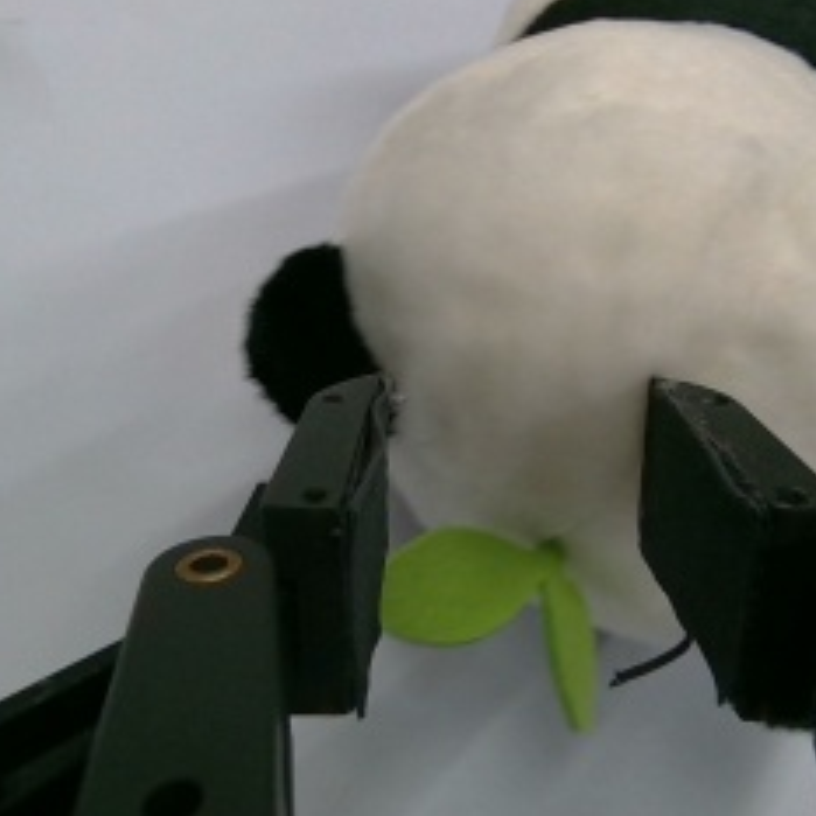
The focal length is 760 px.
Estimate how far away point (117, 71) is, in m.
0.242
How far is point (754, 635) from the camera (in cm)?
7.6
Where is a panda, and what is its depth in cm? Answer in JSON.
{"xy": [677, 197], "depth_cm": 12.2}
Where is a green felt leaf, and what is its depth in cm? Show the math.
Location: (464, 579)
Endpoints: (471, 530), (471, 639)
Size in the image = 639 - 530 = 109 px
Real size ≈ 1.9 cm
Distance = focal length × real size / size in the image = 760 × 1.9 / 109 = 13.2 cm
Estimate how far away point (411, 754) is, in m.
0.157
